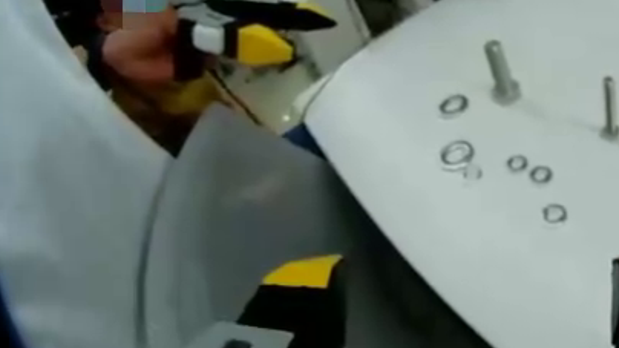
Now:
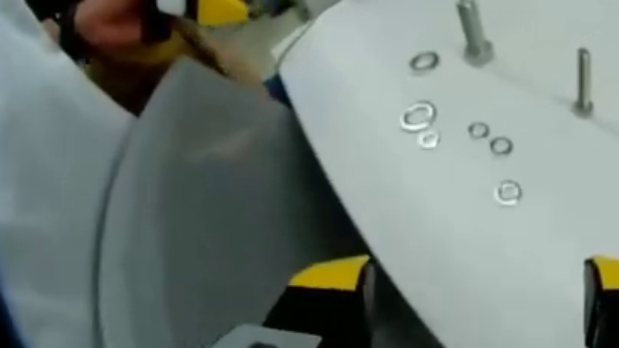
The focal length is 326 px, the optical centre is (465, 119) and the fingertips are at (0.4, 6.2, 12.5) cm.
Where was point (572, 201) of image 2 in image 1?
[612, 216]
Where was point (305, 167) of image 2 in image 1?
[345, 212]
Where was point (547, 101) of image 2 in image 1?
[577, 130]
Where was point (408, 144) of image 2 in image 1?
[450, 181]
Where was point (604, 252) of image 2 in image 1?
out of view
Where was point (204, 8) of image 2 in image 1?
[244, 47]
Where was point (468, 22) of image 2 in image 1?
[495, 63]
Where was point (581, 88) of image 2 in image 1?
[608, 114]
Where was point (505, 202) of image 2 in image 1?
[551, 224]
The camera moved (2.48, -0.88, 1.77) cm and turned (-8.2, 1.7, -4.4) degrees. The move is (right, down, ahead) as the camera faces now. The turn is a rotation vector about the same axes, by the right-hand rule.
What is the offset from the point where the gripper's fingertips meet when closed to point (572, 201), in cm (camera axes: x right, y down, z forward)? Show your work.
Same point in image 1: (612, 216)
Lens distortion: too large to triangulate
Depth ≈ 20.8 cm
Right of the camera ≈ 7.3 cm
Down from the camera ≈ 5.6 cm
Offset = (right, down, depth) - fingertips = (7.3, 5.6, 20.8) - (0.4, 6.2, 12.5) = (6.9, -0.6, 8.3) cm
If I closed now, would that point be between the fingertips? no
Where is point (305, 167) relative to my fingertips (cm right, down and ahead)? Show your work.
Same point in image 1: (345, 212)
Lens distortion: too large to triangulate
Depth ≈ 32.3 cm
Right of the camera ≈ -17.5 cm
Down from the camera ≈ 5.3 cm
Offset = (right, down, depth) - fingertips = (-17.5, 5.3, 32.3) - (0.4, 6.2, 12.5) = (-17.9, -0.9, 19.8) cm
If I closed now, would that point be between the fingertips? no
